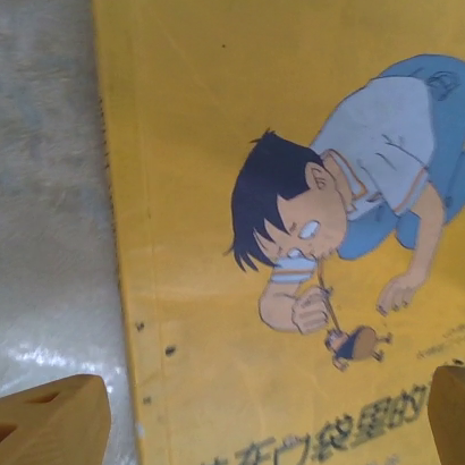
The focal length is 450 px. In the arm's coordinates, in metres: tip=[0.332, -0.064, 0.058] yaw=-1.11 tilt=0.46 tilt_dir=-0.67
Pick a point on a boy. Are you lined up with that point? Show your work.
Boy: at (356, 202)
Going straight down, the gripper lands at: (213, 316)
Gap right in the picture ~ 0.046 m
Gap up in the picture ~ 0.030 m
Picture right, in the arm's axes = (cos(yaw), sin(yaw)) = (cos(-1.11), sin(-1.11)) = (0.445, -0.896)
Picture up, in the arm's axes = (-sin(yaw), cos(yaw)) = (0.896, 0.445)
Move = gap right * picture right + gap up * picture up = 0.046 * (0.445, -0.896) + 0.030 * (0.896, 0.445) = (0.047, -0.028) m
New position = tip + move = (0.332, -0.064) + (0.047, -0.028) = (0.379, -0.092) m
Distance to move = sqrt(0.047**2 + (-0.028)**2) = 0.055 m
Lined up (within 0.02 m)? 0.055 >= 0.02, so no
